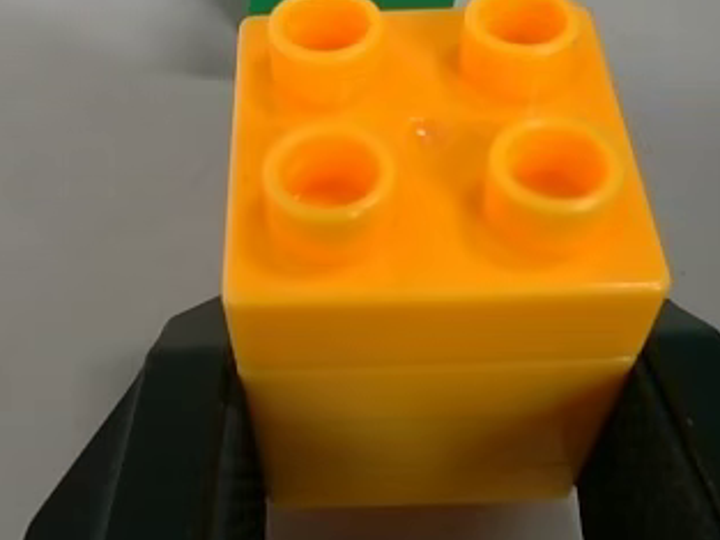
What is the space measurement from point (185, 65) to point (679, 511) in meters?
0.094

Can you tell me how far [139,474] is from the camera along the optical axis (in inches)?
2.55

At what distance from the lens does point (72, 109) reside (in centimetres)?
12.4

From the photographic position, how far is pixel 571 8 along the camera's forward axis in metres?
0.081

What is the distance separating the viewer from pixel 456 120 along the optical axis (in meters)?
0.077

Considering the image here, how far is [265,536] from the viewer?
8.4 cm

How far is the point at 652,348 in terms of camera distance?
0.077 meters

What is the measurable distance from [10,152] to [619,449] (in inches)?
3.33

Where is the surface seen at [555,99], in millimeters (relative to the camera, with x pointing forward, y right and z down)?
(78, 17, -15)

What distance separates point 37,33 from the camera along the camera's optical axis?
0.132 meters

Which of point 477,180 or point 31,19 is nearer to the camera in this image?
point 477,180

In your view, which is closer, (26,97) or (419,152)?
(419,152)

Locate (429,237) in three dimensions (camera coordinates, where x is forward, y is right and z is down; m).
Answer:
(0.069, 0.005, -0.002)

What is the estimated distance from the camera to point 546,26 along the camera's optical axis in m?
0.083

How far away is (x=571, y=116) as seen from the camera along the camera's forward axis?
0.077 m

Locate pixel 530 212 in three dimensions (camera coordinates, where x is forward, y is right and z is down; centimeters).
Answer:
(6.6, 1.2, -0.4)

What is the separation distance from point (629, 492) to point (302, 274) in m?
0.035

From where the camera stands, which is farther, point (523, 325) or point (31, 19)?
point (31, 19)

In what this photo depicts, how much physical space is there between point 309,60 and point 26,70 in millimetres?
68
